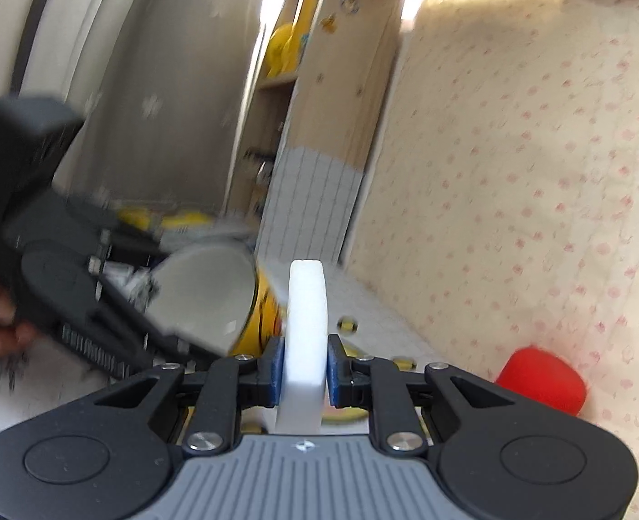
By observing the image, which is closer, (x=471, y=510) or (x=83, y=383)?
(x=471, y=510)

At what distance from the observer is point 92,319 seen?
0.427 feet

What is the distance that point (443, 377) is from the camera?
0.273ft

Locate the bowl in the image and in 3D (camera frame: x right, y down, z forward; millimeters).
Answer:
(210, 288), at (-67, 17, 202)

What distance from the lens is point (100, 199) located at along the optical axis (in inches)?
19.90

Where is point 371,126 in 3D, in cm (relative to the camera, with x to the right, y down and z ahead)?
(7.7, -19.2, 46.1)

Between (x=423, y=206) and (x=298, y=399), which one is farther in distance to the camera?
(x=423, y=206)

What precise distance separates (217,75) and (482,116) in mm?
438

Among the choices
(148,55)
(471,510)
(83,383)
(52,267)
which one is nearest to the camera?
(471,510)

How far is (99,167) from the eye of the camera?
0.48m

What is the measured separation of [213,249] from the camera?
0.639 ft

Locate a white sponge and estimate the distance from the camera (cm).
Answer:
(306, 310), 13.0 cm

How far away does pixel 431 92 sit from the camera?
36.4cm

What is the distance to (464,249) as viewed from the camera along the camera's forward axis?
333mm

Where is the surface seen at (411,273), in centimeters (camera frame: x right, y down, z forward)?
(11.1, 1.5, 40.0)

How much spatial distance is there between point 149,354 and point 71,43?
0.39 m

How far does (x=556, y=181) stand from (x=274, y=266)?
0.35m

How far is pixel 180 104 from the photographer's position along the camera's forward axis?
49.7 centimetres

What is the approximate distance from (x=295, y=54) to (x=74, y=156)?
0.39m
